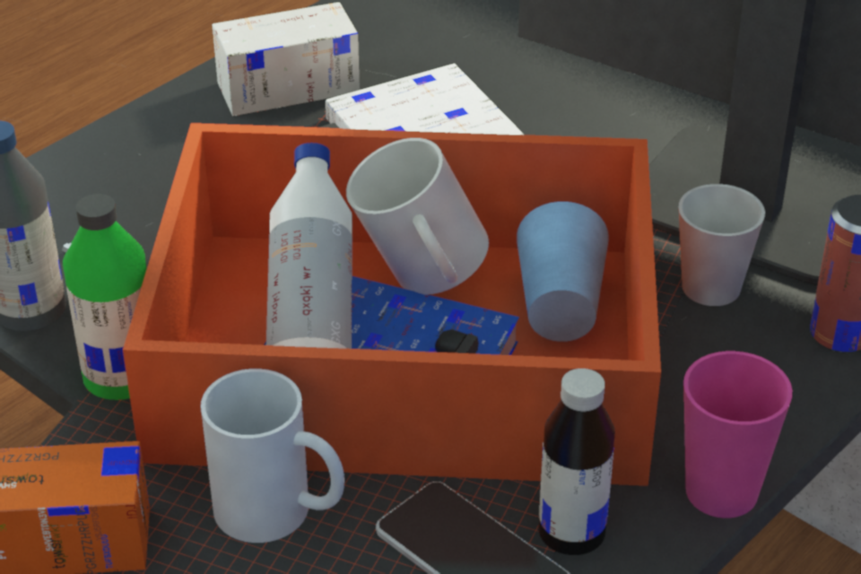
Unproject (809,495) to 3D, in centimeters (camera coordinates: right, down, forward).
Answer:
(49.2, 27.0, 223.2)

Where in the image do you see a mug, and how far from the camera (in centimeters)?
[423,226], 139.3 centimeters

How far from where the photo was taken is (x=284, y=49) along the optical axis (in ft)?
5.609

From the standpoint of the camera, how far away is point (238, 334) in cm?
147.6

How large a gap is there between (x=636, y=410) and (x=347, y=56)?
0.603 metres

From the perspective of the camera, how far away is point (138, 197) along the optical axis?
5.358ft

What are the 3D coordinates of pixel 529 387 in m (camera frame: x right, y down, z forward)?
(0.074, 0.075, 1.283)

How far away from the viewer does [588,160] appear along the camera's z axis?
4.918 ft

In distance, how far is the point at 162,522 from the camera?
4.307 feet

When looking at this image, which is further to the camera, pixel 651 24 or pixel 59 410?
pixel 651 24

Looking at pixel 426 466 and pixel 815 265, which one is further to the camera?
pixel 815 265

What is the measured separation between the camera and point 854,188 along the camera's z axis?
1624mm

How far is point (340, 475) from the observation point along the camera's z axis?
4.125 feet

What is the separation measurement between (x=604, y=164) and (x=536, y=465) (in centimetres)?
30.4

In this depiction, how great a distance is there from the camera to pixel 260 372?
1280mm

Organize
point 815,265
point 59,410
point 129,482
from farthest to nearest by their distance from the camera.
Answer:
point 815,265 → point 59,410 → point 129,482

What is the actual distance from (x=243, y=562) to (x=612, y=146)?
48.7cm

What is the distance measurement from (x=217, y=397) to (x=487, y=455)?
215mm
